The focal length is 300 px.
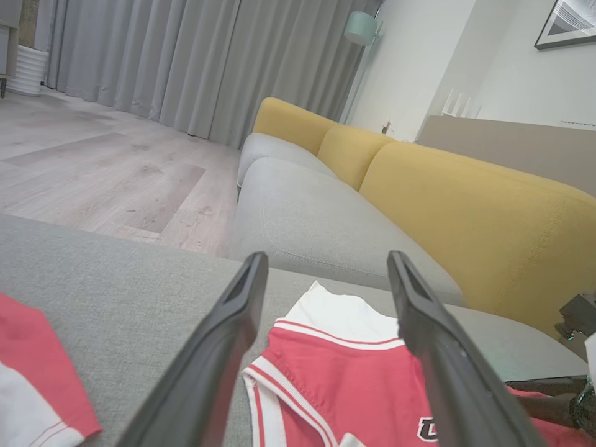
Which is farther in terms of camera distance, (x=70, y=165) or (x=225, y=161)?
(x=225, y=161)

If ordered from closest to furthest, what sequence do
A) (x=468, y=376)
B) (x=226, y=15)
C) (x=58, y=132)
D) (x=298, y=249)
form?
(x=468, y=376)
(x=298, y=249)
(x=58, y=132)
(x=226, y=15)

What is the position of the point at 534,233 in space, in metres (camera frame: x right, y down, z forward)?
(0.563, 0.023, 0.665)

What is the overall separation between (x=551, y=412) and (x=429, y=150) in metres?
1.179

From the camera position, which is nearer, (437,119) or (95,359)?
(95,359)

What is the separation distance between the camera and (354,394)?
24.2 centimetres

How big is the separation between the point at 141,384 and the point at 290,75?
140.28 inches

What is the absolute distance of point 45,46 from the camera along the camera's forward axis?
2913 millimetres

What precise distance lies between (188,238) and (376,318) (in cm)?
100.4

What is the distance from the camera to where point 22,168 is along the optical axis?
1.313 metres

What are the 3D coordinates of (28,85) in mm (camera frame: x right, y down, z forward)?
(-2062, -1056, 2456)

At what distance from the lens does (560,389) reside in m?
0.250

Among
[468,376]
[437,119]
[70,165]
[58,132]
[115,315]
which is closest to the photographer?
[468,376]

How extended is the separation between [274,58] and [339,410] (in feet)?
11.744

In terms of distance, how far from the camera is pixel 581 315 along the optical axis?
0.248 metres

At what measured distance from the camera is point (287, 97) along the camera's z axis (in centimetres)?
340.0

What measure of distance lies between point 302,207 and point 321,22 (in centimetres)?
313.8

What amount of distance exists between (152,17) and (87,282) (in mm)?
3603

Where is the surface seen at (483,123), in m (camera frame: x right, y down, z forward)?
(0.849, -0.459, 1.329)

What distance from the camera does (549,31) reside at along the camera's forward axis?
1377mm

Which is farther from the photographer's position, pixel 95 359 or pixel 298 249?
pixel 298 249

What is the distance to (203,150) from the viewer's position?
2.821 m

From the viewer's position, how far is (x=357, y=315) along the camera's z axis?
1.205 feet
